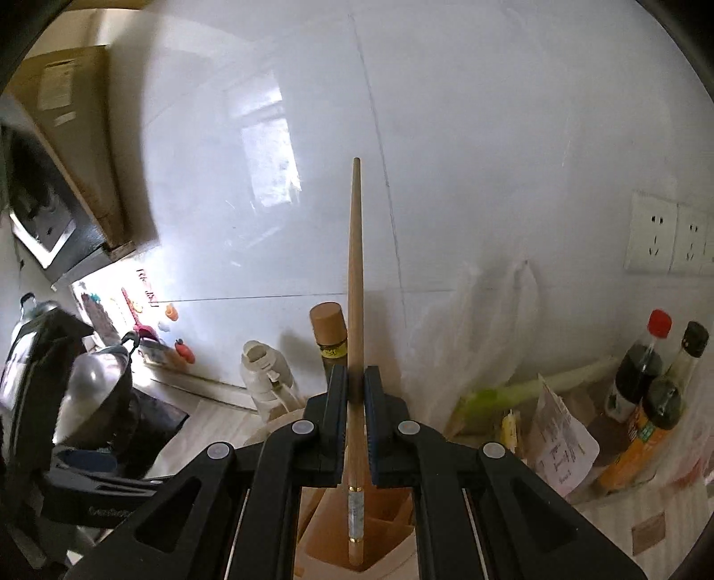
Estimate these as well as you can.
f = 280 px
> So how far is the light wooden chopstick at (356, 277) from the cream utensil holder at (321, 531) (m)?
0.143 metres
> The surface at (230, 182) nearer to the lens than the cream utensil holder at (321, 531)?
no
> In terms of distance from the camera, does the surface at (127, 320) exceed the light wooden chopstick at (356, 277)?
yes
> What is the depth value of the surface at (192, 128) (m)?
0.239 metres
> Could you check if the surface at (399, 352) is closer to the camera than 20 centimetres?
no
